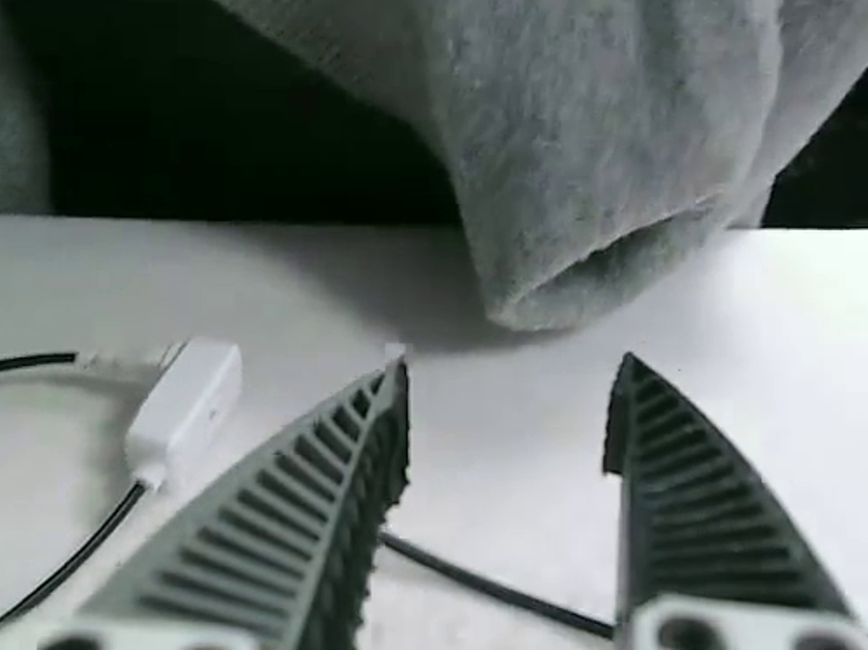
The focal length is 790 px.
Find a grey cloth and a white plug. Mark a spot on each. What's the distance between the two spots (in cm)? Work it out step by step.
Grey cloth: at (616, 9), depth ≈ 29.1 cm
White plug: at (178, 422), depth ≈ 25.6 cm
Difference across the image ≈ 20.7 cm
Depth difference = 29.1 − 25.6 = 3.5 cm
Total distance = √(difference across the image² + depth difference²) = √(20.7² + 3.5²) = 21.0 cm
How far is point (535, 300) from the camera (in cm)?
33.4
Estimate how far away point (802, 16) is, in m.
0.341
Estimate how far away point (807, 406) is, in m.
0.338
